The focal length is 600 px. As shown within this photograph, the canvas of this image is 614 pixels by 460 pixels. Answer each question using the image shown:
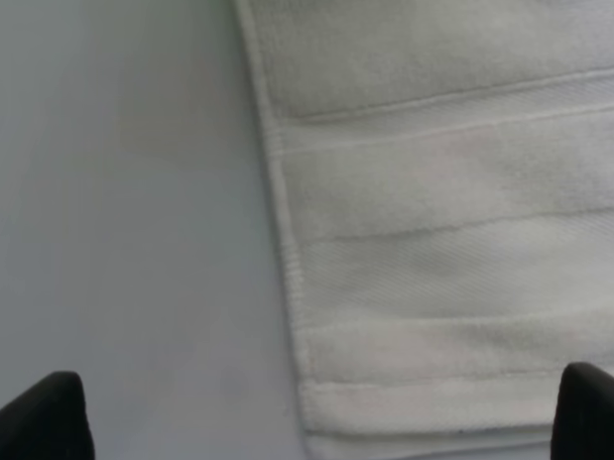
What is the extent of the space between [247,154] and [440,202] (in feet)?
0.209

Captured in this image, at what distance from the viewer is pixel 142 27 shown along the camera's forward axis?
190 millimetres

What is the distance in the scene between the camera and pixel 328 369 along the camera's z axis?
7.80 inches

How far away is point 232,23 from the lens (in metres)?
0.188

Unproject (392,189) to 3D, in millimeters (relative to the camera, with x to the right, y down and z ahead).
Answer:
(27, -13, 188)

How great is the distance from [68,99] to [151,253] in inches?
2.22

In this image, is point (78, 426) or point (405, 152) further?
point (405, 152)

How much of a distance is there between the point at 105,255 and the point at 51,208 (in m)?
0.024

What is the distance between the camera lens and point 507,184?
185 millimetres

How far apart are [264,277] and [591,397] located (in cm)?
11.6

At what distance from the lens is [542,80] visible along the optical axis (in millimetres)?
180

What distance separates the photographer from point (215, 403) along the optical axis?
0.209m

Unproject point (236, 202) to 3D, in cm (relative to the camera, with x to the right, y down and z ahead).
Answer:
(-2.3, -0.9, 19.7)

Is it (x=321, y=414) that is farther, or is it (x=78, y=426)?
(x=321, y=414)

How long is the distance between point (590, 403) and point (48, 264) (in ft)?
0.565

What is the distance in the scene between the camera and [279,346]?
0.669ft

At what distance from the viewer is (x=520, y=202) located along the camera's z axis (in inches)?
7.32

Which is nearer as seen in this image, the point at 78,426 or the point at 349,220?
the point at 78,426

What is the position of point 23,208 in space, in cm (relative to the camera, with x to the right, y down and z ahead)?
(-9.6, -0.7, 20.4)

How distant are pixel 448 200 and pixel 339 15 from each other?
0.216 ft

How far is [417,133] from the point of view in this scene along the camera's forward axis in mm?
186
